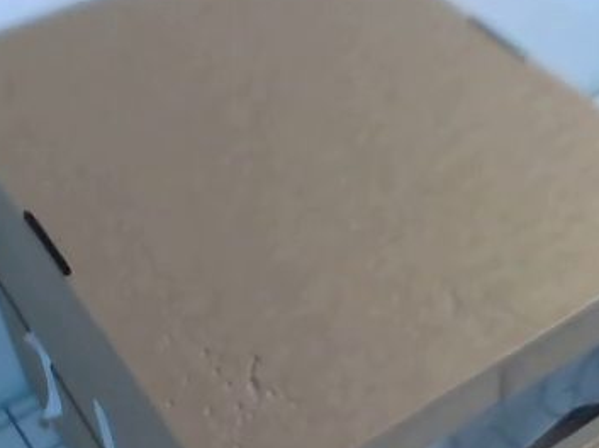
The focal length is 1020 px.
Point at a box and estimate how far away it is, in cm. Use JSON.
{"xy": [294, 221], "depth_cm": 50.2}
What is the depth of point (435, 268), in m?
0.48
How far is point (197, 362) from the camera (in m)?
0.44
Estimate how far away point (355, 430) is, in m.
0.41
